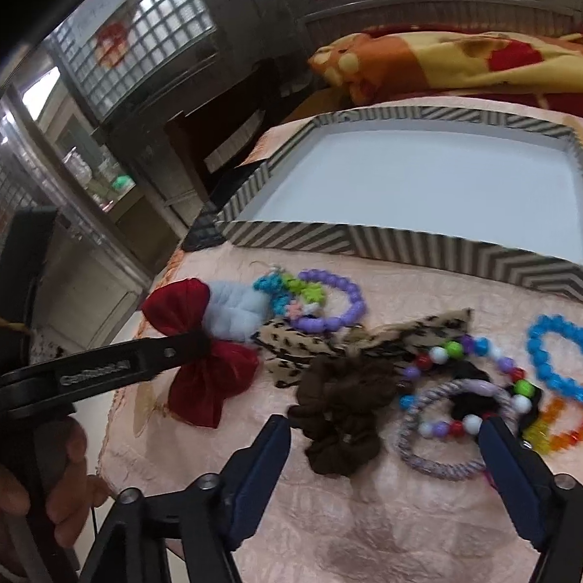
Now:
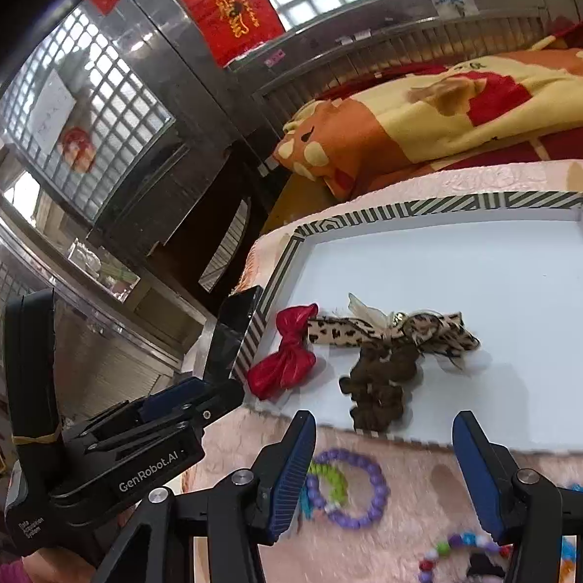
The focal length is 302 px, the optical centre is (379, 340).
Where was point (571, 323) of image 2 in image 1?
[551, 204]
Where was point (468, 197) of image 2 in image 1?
[474, 111]
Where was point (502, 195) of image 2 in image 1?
[503, 115]
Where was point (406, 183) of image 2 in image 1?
[421, 98]
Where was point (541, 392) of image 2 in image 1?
[521, 240]
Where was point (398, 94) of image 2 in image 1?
[431, 37]
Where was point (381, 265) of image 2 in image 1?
[387, 148]
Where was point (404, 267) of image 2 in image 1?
[407, 151]
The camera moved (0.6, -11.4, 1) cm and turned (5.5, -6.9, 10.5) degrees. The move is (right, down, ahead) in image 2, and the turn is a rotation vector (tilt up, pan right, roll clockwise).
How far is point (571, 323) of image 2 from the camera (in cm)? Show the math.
Same point in image 1: (551, 204)
Lens distortion: too large to triangulate
Estimated depth ≈ 19.8 cm
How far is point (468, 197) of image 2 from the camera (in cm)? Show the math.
Same point in image 1: (474, 111)
Lens distortion: too large to triangulate
Estimated depth ≈ 25.7 cm
